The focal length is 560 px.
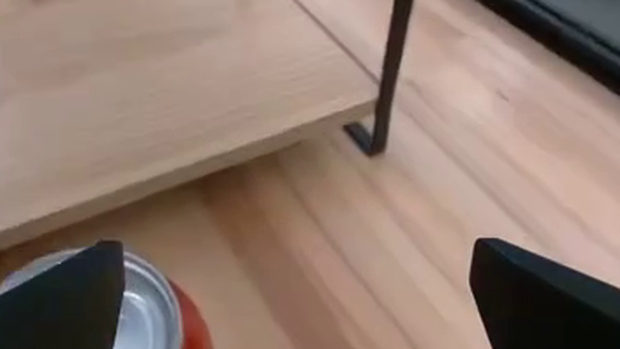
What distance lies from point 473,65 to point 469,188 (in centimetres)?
11.9

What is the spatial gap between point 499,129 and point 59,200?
10.42 inches

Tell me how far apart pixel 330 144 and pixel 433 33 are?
5.73 inches

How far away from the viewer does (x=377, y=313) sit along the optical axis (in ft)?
0.911

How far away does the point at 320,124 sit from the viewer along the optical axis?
1.023 feet

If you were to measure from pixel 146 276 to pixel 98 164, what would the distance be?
153mm

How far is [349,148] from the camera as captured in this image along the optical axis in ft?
1.158

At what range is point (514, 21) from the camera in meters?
0.443

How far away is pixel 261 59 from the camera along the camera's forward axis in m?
0.342

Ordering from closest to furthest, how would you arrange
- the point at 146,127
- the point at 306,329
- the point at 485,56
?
the point at 306,329
the point at 146,127
the point at 485,56

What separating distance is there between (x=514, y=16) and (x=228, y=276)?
30.3cm

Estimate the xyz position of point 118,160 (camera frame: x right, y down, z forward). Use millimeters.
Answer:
(-100, -7, 285)

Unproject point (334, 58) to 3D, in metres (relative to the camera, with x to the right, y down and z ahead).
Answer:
(0.014, -0.070, 0.343)

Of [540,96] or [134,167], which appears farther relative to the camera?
[540,96]

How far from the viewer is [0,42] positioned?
1.155 ft

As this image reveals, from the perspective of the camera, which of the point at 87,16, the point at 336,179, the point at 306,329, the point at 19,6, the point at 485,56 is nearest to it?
the point at 306,329

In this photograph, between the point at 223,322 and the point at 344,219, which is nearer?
the point at 223,322

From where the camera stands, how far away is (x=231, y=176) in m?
0.334

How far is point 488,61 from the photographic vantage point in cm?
41.5

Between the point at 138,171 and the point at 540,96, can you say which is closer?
the point at 138,171

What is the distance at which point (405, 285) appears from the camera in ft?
0.947

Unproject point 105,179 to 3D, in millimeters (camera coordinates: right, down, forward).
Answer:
(-104, 3, 277)

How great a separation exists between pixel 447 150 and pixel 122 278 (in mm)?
278
